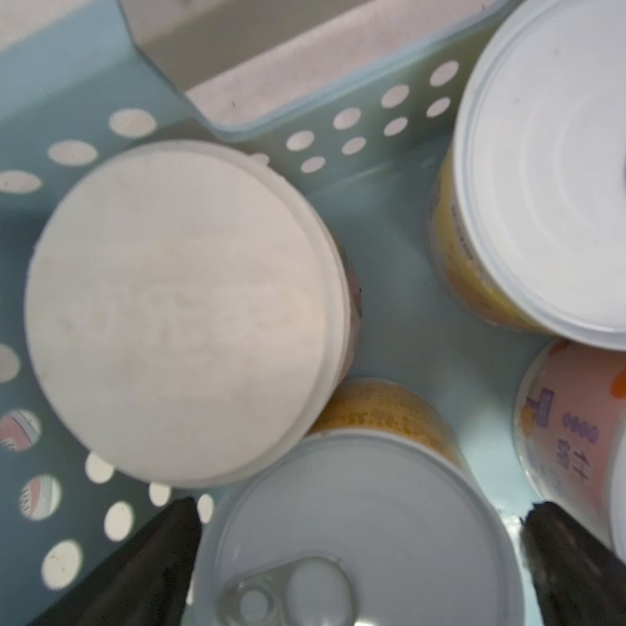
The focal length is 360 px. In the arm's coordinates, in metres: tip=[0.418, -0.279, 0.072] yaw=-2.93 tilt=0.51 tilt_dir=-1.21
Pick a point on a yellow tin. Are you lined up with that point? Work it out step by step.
Yellow tin: at (356, 557)
Going straight down, the gripper lands at: (366, 521)
Offset right in the image: about -0.001 m
Offset up in the image: about -0.002 m
Image right, in the arm's axes = (cos(yaw), sin(yaw)) = (cos(-2.93), sin(-2.93)) = (-0.978, -0.210)
Image up, in the arm's axes = (-sin(yaw), cos(yaw)) = (0.210, -0.978)
Move = offset right * image right + offset up * image up = -0.001 * (-0.978, -0.210) + (-0.002) * (0.210, -0.978) = (0.001, 0.002) m
Target = tip + move = (0.418, -0.279) + (0.001, 0.002) = (0.419, -0.277) m
Distance to move = sqrt(0.001^2 + 0.002^2) = 0.002 m
Lined up (within 0.02 m)? 0.002 < 0.02, so yes
